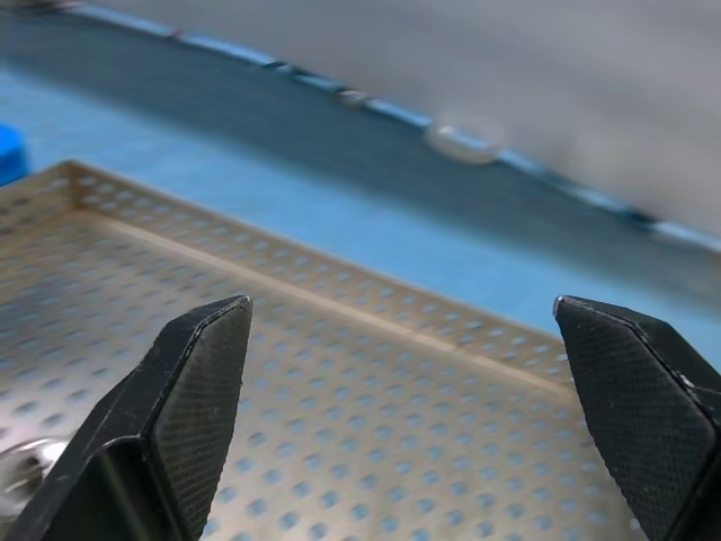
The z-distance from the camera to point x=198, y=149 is 41.4 centimetres.
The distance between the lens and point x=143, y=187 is 30.5 centimetres.
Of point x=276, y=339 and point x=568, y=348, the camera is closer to point x=568, y=348.
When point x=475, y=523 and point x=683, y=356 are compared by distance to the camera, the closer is point x=683, y=356.
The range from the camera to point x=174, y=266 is 29.3 centimetres.
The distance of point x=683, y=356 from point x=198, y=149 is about 41.7 centimetres.
